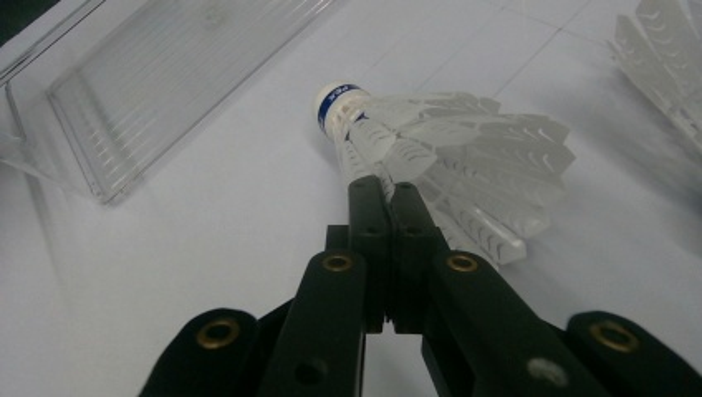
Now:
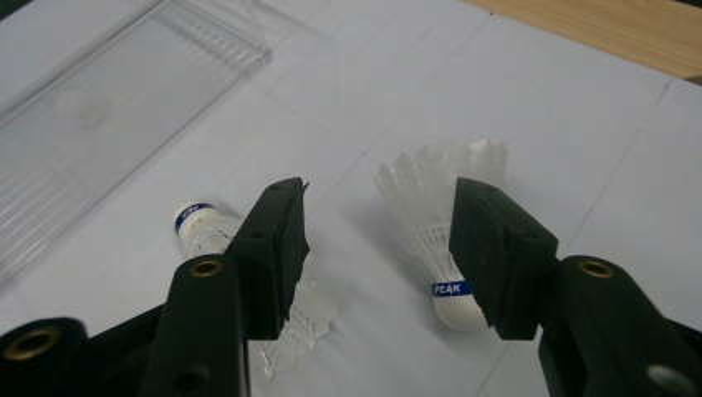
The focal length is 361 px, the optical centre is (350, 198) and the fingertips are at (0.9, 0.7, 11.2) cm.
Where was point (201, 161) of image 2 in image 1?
[338, 51]
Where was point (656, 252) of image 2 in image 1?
out of view
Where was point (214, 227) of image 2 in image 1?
[367, 112]
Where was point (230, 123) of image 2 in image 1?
[373, 8]
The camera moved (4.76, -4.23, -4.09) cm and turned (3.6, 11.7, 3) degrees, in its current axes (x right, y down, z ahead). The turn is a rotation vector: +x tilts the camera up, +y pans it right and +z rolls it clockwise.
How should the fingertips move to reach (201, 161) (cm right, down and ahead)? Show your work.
Same point in image 1: (338, 51)
Lens distortion: small
With the camera's turn undone = (338, 51) rotated by (-3.6, -11.7, -3) degrees = (257, 76)
Shift in y = 76 - 161 = -85 px
Pixels from centre = 76 - 198 = -122 px
Depth = (focal length · move down - pixels from centre · move ahead) / shift = (361 · (-4.23) - (-122) · (-4.09)) / (-85) = (-1527.03 - 498.98) / (-85) = -2026.01 / (-85) = 23.8 cm
Right of the camera = (x - centre x) · depth / focal length = (201 - 350) · 23.8 / 361 = -9.8 cm
Down from the camera = (y - centre y) · depth / focal length = (161 - 198) · 23.8 / 361 = -2.4 cm
Offset = (right, down, depth) - fingertips = (-9.8, -2.4, 23.8) - (0.9, 0.7, 11.2) = (-10.7, -3.1, 12.6) cm
Would the fingertips close on that exact spot? no
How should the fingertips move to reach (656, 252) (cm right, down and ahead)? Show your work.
Same point in image 1: out of view, so can't triangulate
Estimated depth ≈ 17.3 cm
Right of the camera = (x - centre x) · depth / focal length = (656 - 350) · 17.3 / 361 = 14.7 cm
Down from the camera = (y - centre y) · depth / focal length = (252 - 198) · 17.3 / 361 = 2.6 cm
Offset = (right, down, depth) - fingertips = (14.7, 2.6, 17.3) - (0.9, 0.7, 11.2) = (13.8, 1.9, 6.1) cm
Would the fingertips close on that exact spot? no
